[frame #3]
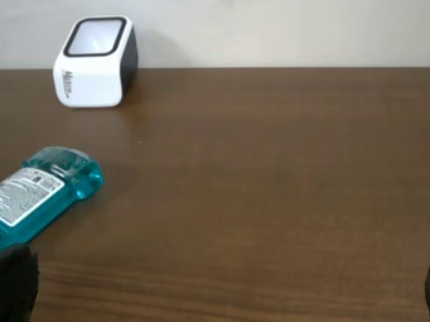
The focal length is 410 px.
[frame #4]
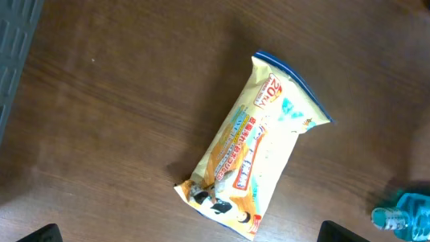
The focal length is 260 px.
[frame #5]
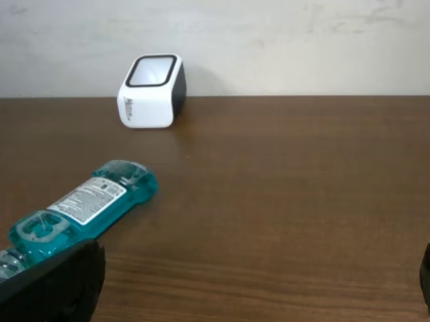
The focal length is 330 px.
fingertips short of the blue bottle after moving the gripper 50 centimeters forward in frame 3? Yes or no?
No
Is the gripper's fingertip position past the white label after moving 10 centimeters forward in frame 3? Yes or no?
No
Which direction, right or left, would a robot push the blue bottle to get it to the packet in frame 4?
Left
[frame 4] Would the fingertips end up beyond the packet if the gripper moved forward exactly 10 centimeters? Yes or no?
No
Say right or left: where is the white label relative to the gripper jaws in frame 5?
Left
